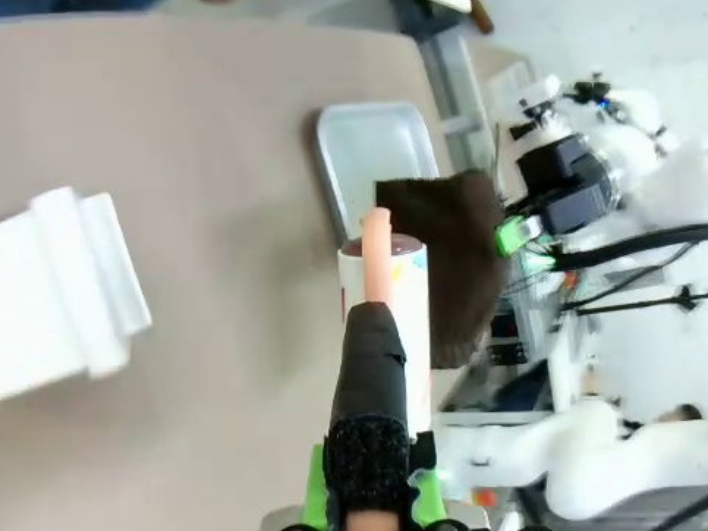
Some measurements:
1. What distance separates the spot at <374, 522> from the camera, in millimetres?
about 114mm
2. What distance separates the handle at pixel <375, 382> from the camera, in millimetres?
about 134mm
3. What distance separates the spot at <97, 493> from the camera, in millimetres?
about 336mm
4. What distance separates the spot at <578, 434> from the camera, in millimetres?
about 827mm
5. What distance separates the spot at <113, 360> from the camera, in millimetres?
about 280mm
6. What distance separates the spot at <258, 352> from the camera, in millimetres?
about 504mm
